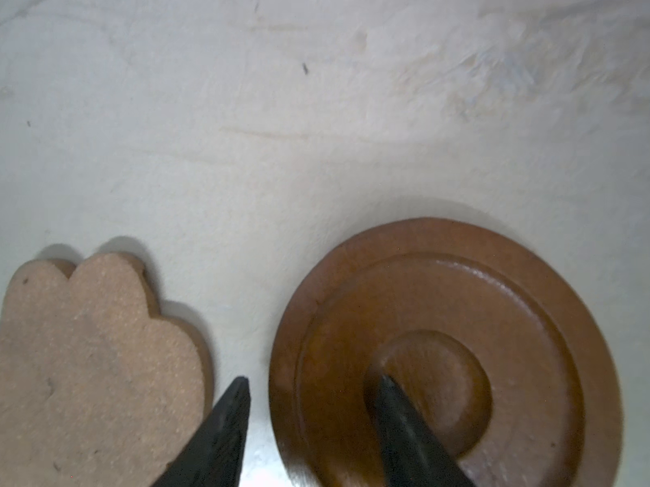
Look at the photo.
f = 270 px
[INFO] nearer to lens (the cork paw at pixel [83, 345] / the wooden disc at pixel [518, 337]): The wooden disc.
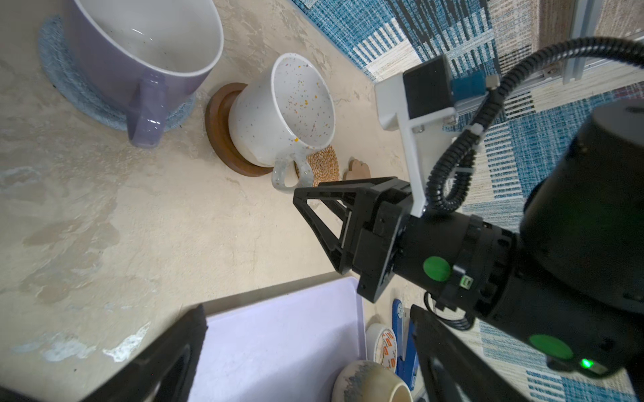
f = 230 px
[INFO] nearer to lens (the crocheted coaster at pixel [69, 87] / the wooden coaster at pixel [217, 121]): The crocheted coaster.
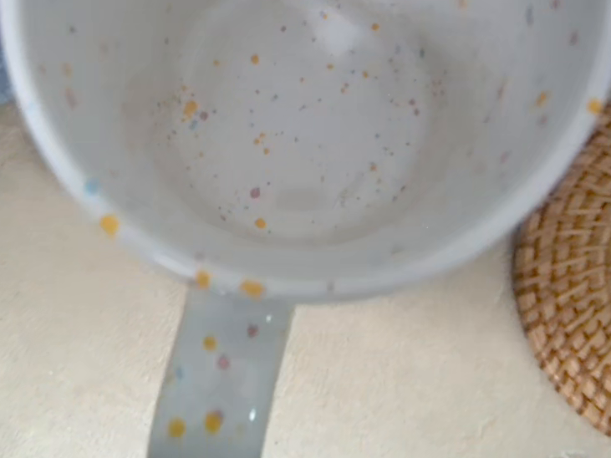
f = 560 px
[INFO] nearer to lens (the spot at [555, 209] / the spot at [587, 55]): The spot at [587, 55].
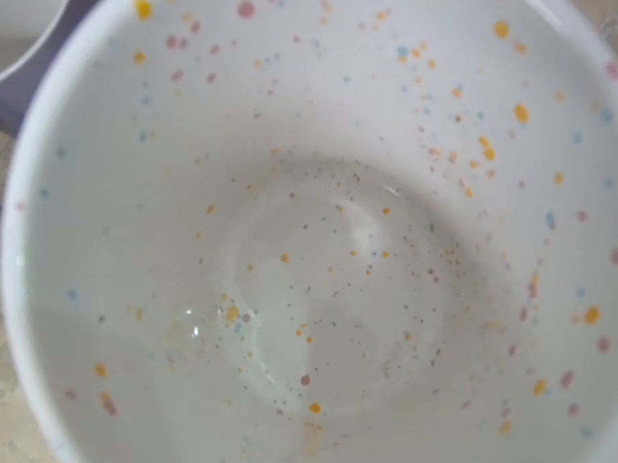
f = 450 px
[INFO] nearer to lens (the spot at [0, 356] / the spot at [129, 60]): The spot at [129, 60].
